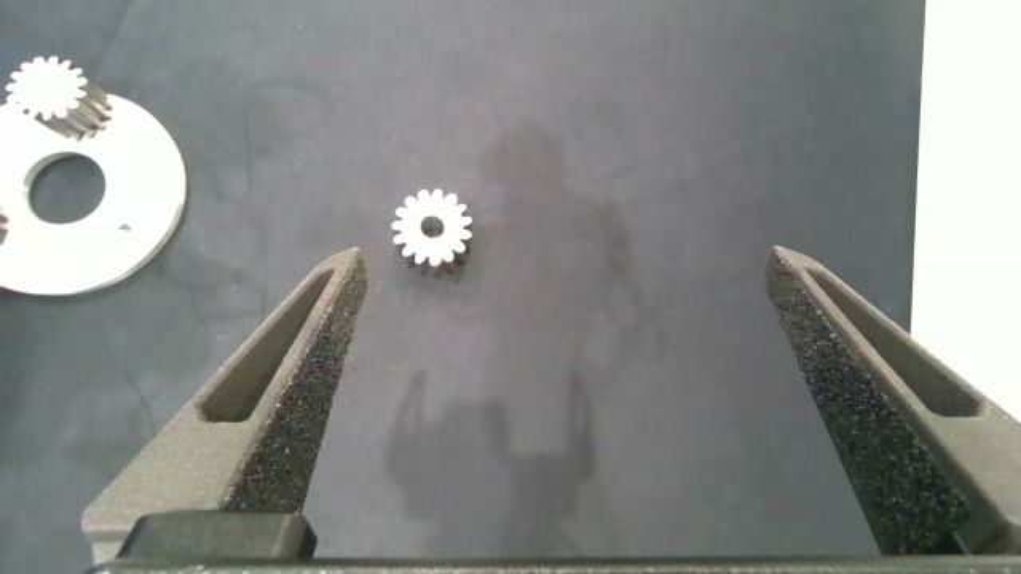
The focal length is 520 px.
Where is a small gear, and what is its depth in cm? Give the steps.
Position in the image: (431, 225)
Edges: (393, 228), (468, 228)
Apparent size = 468 - 393 = 75 px
Real size: about 4.8 cm
Depth = focal length * real size / apparent size = 520 * 4.8 / 75 = 33.3 cm
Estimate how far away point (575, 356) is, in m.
0.36
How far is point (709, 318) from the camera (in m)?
0.38
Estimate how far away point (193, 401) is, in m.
0.08
